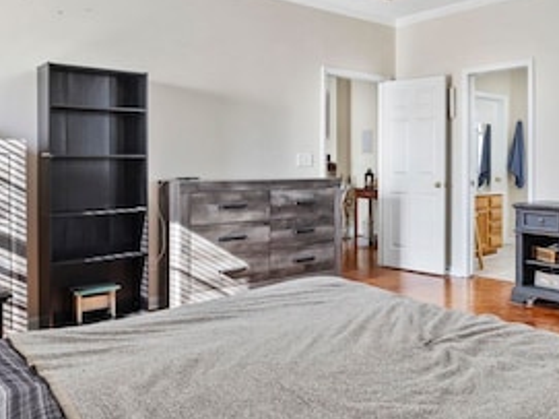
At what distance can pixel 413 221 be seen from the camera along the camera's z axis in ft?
20.0

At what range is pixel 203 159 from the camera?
525 cm

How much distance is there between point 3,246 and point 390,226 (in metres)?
3.67

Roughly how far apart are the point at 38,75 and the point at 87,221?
1100 millimetres

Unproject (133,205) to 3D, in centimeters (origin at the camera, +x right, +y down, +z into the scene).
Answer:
(-106, -5, 488)

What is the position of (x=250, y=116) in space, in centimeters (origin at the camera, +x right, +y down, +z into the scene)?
(-22, -85, 546)

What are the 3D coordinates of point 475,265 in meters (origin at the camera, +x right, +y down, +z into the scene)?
(2.05, 0.59, 5.87)

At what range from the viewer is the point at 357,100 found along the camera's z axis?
7946 millimetres

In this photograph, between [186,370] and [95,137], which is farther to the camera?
[95,137]

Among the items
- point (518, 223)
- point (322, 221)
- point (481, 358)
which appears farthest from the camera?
point (322, 221)

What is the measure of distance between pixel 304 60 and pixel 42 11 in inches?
87.5

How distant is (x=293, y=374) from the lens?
163 cm

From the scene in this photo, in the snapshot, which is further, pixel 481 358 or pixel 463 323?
pixel 463 323

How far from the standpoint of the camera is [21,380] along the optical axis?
1.73 m

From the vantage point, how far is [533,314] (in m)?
4.26

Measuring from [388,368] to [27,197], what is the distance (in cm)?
353

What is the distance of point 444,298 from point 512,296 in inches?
22.8

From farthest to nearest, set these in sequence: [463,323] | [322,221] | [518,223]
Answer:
[322,221], [518,223], [463,323]

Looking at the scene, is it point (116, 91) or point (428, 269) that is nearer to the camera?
point (116, 91)

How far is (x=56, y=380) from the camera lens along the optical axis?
5.45 ft

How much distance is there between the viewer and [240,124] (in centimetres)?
541

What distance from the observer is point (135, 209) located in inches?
185

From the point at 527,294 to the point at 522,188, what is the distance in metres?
3.78
